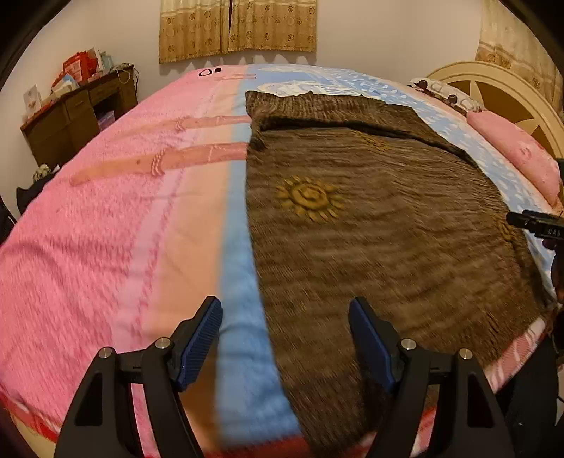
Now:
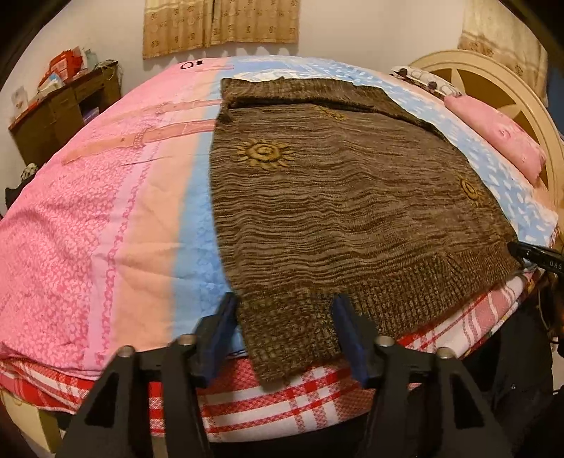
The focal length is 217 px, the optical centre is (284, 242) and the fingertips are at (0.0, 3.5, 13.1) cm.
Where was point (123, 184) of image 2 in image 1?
[142, 228]
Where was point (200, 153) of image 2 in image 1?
[233, 191]
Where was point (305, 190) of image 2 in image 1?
[361, 251]
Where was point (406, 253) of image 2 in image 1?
[457, 322]
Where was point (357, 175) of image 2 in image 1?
[412, 230]
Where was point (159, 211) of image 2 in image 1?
[190, 272]
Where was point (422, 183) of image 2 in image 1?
[466, 230]
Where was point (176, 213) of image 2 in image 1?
[212, 277]
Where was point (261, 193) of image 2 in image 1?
[312, 256]
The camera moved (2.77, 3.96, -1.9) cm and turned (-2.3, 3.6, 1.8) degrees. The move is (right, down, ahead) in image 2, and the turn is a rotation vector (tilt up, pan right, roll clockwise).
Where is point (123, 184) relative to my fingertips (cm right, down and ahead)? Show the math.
Match in image 1: (142, 228)
Lens distortion: too large to triangulate
Depth by eye ≈ 15.5 cm
Right of the camera ≈ -14.8 cm
Down from the camera ≈ -5.4 cm
From the fingertips = (right, down, depth) − fingertips = (-14.8, -5.4, 15.5) − (0.0, 3.5, 13.1) = (-14.8, -8.9, 2.4) cm
Is that point where the fingertips would close? no
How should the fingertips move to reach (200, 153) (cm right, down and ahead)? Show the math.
Match in image 1: (233, 191)
Lens distortion: too large to triangulate
Depth by eye ≈ 19.0 cm
Right of the camera ≈ -8.2 cm
Down from the camera ≈ -8.8 cm
From the fingertips = (right, down, depth) − fingertips = (-8.2, -8.8, 19.0) − (0.0, 3.5, 13.1) = (-8.2, -12.3, 5.9) cm
Is that point where the fingertips would close? no
